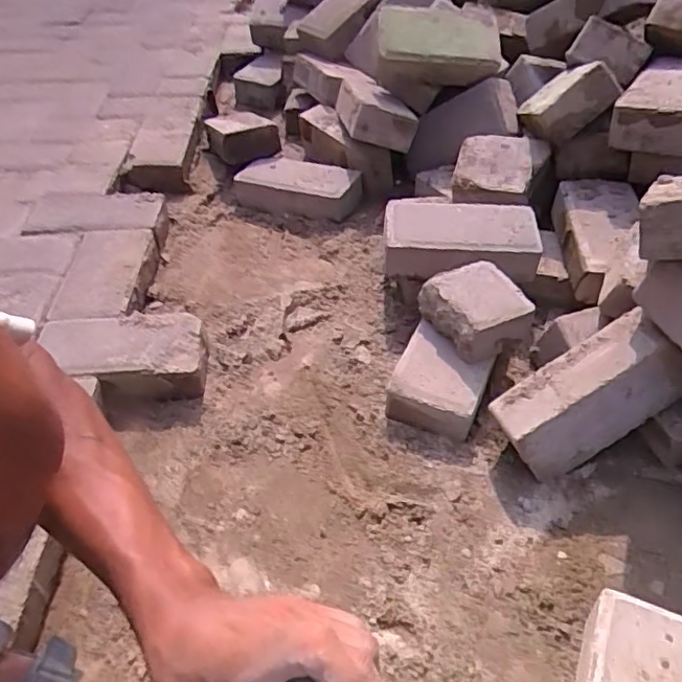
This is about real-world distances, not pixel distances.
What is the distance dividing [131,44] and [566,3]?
3.465 ft

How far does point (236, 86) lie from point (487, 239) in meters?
0.847

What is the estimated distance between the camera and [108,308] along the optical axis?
2.620 ft

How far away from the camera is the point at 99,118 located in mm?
1187

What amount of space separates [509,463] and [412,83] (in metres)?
0.656

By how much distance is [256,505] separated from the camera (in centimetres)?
66.5

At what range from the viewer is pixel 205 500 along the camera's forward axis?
67.2 centimetres

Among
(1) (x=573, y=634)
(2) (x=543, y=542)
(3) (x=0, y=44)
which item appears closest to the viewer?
(1) (x=573, y=634)

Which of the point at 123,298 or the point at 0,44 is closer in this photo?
the point at 123,298

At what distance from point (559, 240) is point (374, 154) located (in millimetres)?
362

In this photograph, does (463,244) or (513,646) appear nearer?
(513,646)

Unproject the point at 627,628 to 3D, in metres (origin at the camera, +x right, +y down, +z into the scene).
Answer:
(0.242, 0.243, 0.508)

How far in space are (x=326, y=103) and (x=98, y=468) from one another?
0.937 metres

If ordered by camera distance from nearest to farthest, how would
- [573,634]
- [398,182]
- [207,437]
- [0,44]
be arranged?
1. [573,634]
2. [207,437]
3. [398,182]
4. [0,44]

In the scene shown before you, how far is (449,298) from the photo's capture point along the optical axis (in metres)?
0.735

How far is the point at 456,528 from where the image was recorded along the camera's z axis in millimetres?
645

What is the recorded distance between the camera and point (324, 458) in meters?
0.715

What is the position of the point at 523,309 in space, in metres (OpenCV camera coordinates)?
(0.218, -0.038, 0.719)

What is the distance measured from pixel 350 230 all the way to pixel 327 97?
32.1cm

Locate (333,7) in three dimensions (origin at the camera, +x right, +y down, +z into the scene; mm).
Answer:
(-16, -669, 1207)

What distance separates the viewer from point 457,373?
72.5 cm

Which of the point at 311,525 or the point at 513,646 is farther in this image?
the point at 311,525

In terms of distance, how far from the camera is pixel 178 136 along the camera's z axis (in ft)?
3.713
